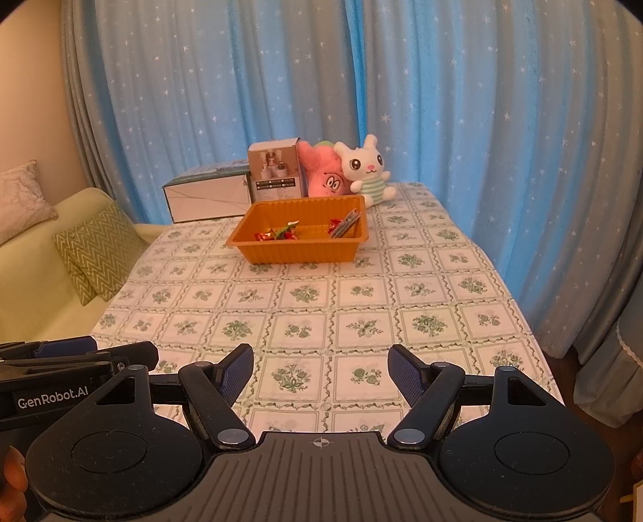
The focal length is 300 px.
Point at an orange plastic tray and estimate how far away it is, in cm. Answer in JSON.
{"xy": [313, 247], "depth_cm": 56.7}
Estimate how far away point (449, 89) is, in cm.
76.7
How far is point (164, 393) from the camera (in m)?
0.079
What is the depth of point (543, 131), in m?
0.712
